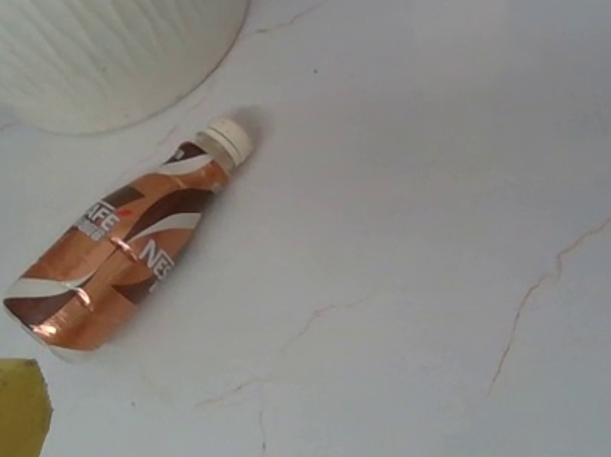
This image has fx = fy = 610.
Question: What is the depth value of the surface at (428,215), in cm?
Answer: approximately 36.1cm

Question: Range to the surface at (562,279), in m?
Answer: approximately 0.332m

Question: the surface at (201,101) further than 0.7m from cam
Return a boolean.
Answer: false

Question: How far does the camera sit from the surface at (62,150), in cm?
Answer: approximately 43.6cm

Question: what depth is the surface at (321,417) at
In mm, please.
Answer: approximately 336mm

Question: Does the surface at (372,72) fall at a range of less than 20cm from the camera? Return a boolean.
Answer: false

